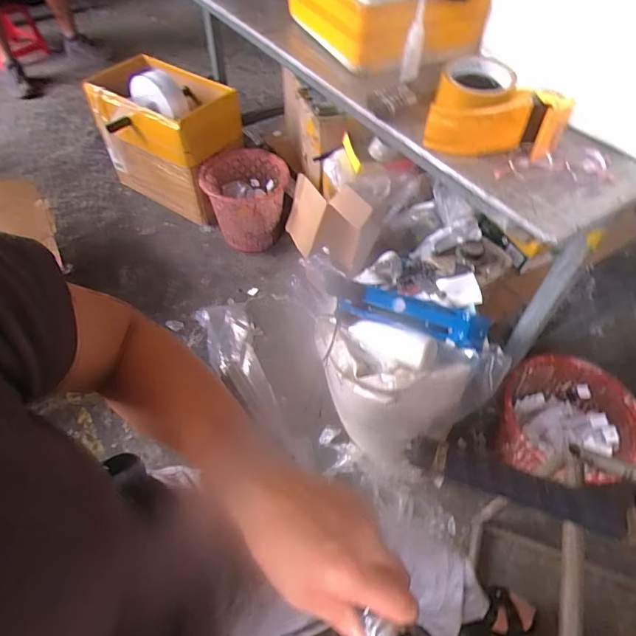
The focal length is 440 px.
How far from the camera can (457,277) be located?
895 mm

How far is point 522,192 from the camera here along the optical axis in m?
0.51

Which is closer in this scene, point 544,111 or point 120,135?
point 544,111

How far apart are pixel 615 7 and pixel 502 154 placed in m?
0.21

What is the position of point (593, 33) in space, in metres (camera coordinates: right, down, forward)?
(0.351, -0.362, 0.565)

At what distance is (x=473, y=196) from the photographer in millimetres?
544

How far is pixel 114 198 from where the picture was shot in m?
1.71

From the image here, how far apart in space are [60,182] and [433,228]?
4.662 ft

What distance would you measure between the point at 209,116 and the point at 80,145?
78.8cm

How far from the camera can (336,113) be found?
4.126 ft

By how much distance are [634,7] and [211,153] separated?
130.5 centimetres

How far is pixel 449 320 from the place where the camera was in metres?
0.80

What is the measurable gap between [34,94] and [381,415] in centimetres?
226.1

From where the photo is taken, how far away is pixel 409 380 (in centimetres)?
79.0

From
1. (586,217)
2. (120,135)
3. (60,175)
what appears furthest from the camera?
(60,175)

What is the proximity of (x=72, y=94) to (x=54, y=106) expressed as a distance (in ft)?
0.38

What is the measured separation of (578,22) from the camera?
566mm

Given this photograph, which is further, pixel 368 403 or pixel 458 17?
pixel 368 403

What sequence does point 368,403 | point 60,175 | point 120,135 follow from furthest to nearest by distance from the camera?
1. point 60,175
2. point 120,135
3. point 368,403

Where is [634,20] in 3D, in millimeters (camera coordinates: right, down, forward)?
(371, -348, 519)

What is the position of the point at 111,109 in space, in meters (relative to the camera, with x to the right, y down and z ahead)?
(-0.659, -0.664, 1.414)

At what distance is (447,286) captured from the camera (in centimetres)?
91.6

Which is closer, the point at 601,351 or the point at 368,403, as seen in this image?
the point at 368,403
